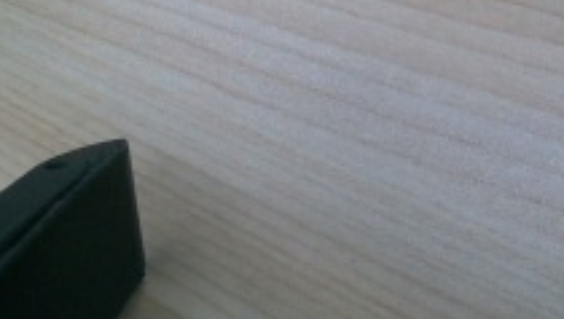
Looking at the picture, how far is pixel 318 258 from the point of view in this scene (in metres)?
0.096

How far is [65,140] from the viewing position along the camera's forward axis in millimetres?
111

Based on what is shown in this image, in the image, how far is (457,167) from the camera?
9.8cm

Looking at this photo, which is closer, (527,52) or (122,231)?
(122,231)

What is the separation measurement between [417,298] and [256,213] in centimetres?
3.0

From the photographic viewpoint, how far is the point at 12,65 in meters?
0.118

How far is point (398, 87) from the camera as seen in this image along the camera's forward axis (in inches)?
4.14

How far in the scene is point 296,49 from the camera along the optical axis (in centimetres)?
11.1

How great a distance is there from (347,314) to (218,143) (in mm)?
37

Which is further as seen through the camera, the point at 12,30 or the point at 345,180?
the point at 12,30

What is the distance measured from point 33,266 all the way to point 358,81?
0.063m

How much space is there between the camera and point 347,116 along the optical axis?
0.104 metres

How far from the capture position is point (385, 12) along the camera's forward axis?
11.1 centimetres

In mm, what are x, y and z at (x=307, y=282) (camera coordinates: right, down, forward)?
(4, 20, 95)

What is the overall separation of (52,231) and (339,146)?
5.0 centimetres

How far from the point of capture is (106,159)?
0.078 m

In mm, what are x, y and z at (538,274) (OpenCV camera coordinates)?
(41, 19, 90)

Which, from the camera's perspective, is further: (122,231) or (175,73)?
(175,73)

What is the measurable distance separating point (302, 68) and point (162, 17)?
3.0 centimetres

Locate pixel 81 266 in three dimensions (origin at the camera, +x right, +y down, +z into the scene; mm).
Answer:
(-23, 12, 74)

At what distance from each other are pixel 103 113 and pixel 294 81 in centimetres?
3.5
